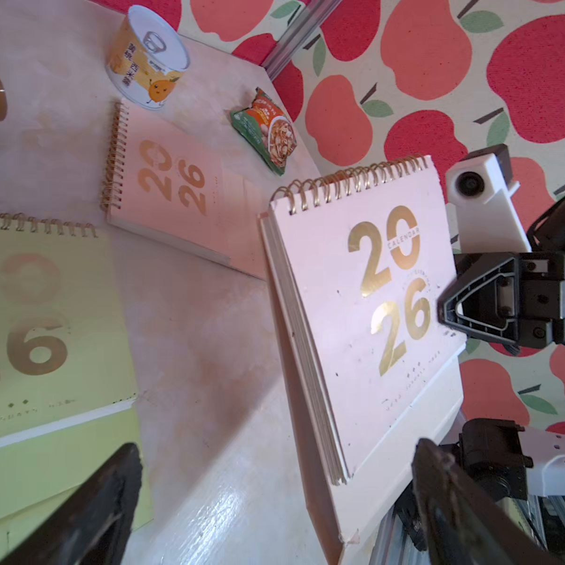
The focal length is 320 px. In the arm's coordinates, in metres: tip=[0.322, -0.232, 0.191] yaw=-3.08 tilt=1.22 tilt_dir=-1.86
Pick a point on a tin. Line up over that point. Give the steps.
Tin: pixel (149, 59)
Spot straight below the gripper: (80, 486)
Offset right in the picture ≈ -0.066 m (measured parallel to the ground, though from here the point appears right of the landing spot)
Offset up in the picture ≈ 0.359 m
Picture right, in the arm's axes = (cos(yaw), sin(yaw)) = (cos(-3.08), sin(-3.08)) = (-0.998, -0.062)
Picture up, in the arm's axes = (-sin(yaw), cos(yaw)) = (0.062, -0.998)
Move = offset right × picture right + offset up × picture up = -0.066 × (-0.998, -0.062) + 0.359 × (0.062, -0.998) = (0.088, -0.354) m
Goal = tip + move = (0.322, -0.232) + (0.088, -0.354) = (0.410, -0.586) m
Distance to move = √(0.088² + (-0.354)²) = 0.365 m
Lined up already (within 0.02 m)? 0.365 ≥ 0.02, so no
